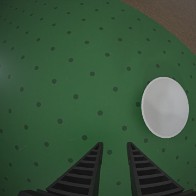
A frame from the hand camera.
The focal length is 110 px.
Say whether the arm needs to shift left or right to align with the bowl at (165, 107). Pretty sure it's right.
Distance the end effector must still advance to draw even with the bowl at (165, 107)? 0.09 m or so.
